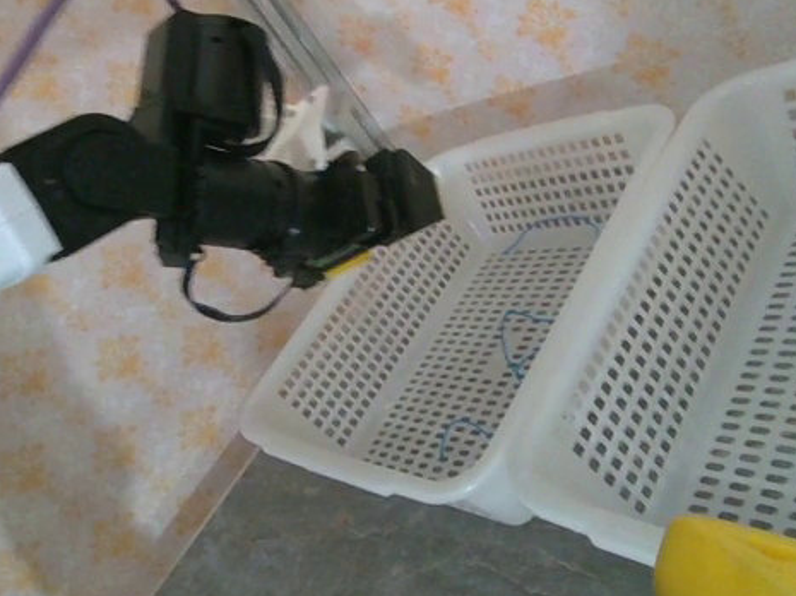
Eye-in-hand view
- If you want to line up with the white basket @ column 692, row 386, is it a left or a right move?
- right
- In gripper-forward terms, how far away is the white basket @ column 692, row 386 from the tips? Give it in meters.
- 0.276 meters
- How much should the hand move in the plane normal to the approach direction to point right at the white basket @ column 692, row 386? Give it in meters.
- right 0.229 meters; down 0.157 meters
